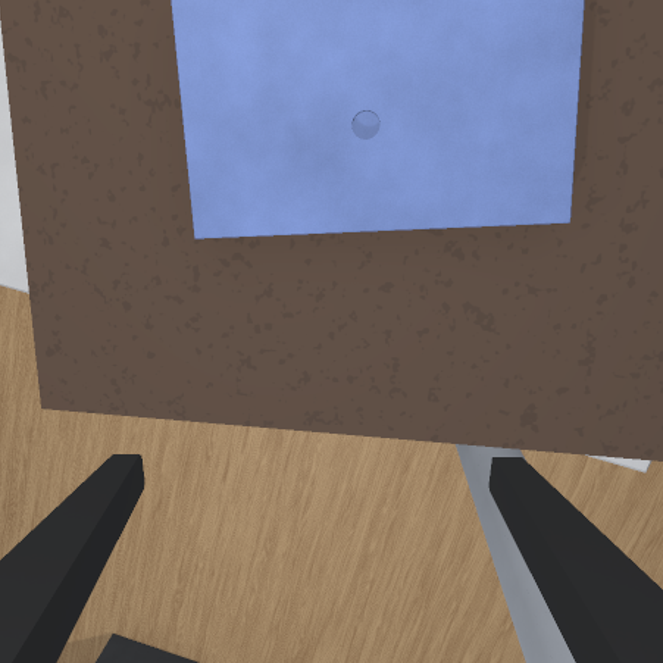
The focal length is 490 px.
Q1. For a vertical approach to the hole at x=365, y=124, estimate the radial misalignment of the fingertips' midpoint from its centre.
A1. approx. 10 cm

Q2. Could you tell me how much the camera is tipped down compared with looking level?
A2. approx. 74°

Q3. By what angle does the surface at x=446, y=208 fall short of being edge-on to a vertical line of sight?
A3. approx. 90°

